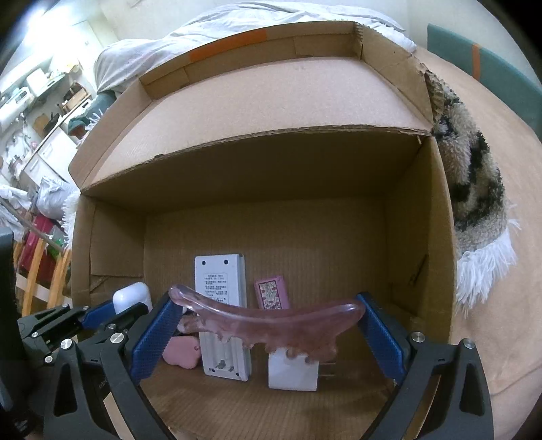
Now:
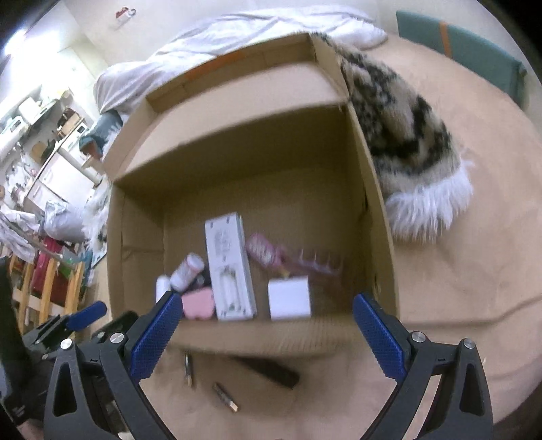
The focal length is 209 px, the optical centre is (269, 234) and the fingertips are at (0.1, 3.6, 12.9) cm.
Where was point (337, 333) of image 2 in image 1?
[347, 426]
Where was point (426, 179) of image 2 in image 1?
[472, 238]
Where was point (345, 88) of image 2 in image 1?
[425, 108]
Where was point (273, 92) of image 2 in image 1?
[312, 94]
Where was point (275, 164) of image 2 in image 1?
[296, 191]
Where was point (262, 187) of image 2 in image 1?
[274, 218]
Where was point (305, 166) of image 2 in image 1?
[333, 198]
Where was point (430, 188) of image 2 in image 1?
[476, 251]
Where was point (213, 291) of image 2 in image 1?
[199, 341]
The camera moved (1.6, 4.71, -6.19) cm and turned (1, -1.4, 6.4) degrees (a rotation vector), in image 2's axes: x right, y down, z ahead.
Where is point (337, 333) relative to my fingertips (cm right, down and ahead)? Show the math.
Same point in image 1: (347, 426)
Lens distortion: too large to triangulate
Estimated depth ≈ 14.3 cm
Right of the camera ≈ 5.2 cm
Down from the camera ≈ 7.7 cm
From the fingertips = (right, down, depth) − fingertips = (5.2, 7.7, 14.3) − (0.1, 3.6, 12.9) = (5.1, 4.1, 1.4) cm
Between the fingers? no
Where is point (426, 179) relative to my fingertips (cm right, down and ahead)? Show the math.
Same point in image 1: (472, 238)
Lens distortion: too large to triangulate
Estimated depth ≈ 18.5 cm
Right of the camera ≈ 18.1 cm
Down from the camera ≈ -6.4 cm
From the fingertips = (right, down, depth) − fingertips = (18.1, -6.4, 18.5) − (0.1, 3.6, 12.9) = (18.0, -10.0, 5.6) cm
Between the fingers? no
